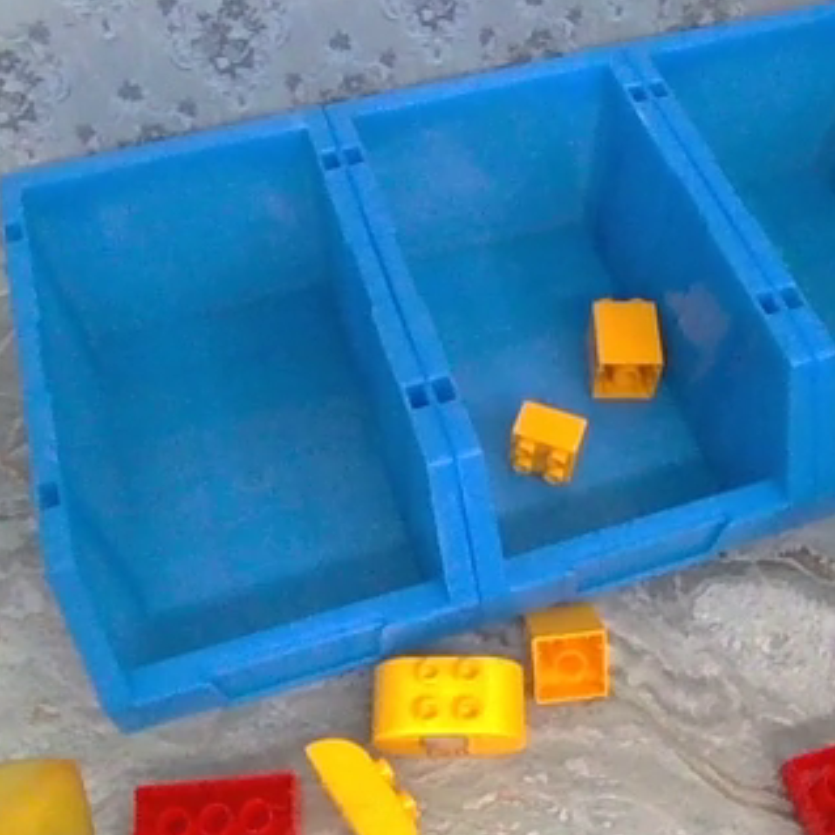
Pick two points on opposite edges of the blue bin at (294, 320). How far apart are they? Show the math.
Physical size ~ 24.8 cm
Endpoints: (504, 72), (613, 584)
Size in the image = sqrt((613 - 504)**2 + (584 - 72)**2) = 523 px
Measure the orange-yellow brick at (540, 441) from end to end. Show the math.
Physical size ~ 3.0 cm
Endpoints: (514, 432), (576, 453)
Size in the image = sqrt((576 - 514)**2 + (453 - 432)**2) = 65 px
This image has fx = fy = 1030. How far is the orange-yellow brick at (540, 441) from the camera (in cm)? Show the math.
Distance = focal length * physical size / size in the image = 1030 * 3.0 / 65 = 47.5 cm
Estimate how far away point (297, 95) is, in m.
0.581
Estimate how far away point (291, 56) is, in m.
0.558
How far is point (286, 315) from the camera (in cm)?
55.5
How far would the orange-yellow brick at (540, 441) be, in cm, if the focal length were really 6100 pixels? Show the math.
Distance = focal length * physical size / size in the image = 6100 * 3.0 / 65 = 281.5 cm
